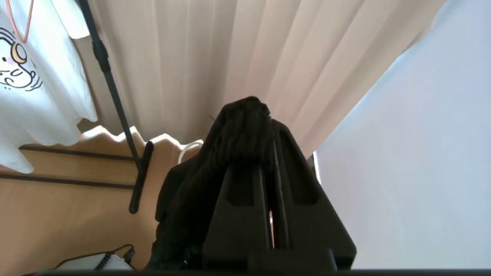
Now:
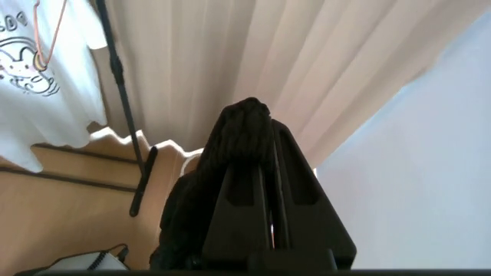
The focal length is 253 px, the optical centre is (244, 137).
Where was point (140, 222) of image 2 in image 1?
[142, 220]
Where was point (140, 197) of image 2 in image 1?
[139, 194]
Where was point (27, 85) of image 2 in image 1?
[7, 79]
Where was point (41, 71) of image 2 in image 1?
[20, 64]
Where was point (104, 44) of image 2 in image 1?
[86, 33]
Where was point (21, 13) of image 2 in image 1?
out of view
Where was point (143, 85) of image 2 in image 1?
[132, 76]
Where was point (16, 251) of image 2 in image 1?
[14, 257]
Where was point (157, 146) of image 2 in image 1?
[153, 140]
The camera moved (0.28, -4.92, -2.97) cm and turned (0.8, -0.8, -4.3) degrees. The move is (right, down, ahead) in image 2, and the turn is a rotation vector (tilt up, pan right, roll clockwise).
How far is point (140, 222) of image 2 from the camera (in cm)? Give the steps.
Match in image 1: (142, 220)
Lens distortion: small
Corrected for the turn = (142, 220) rotated by (-0.8, 0.8, 4.3) degrees = (140, 216)
Disparity in y = 216 - 222 = -6 px, too small to triangulate
Estimated depth ≈ 126.4 cm
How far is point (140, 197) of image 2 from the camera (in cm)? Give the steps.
Match in image 1: (139, 194)
Lens distortion: small
Corrected for the turn = (139, 194) rotated by (-0.8, 0.8, 4.3) degrees = (139, 189)
Disparity in y = 189 - 197 = -8 px, too small to triangulate
Estimated depth ≈ 130.7 cm
